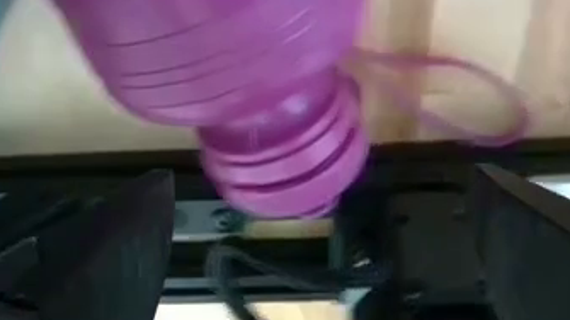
Work out which of the spot at pixel (65, 205) and the spot at pixel (152, 62) is closer to the camera.
Options: the spot at pixel (152, 62) | the spot at pixel (65, 205)
the spot at pixel (152, 62)
How far off is the spot at pixel (305, 213) from whoever took this picture?
Options: 66.8cm | 16.5cm | 134.2cm | 33.2cm
16.5cm
Tell me the distance from the camera to the spot at pixel (222, 113).
Options: 21.8cm | 13.8cm
13.8cm
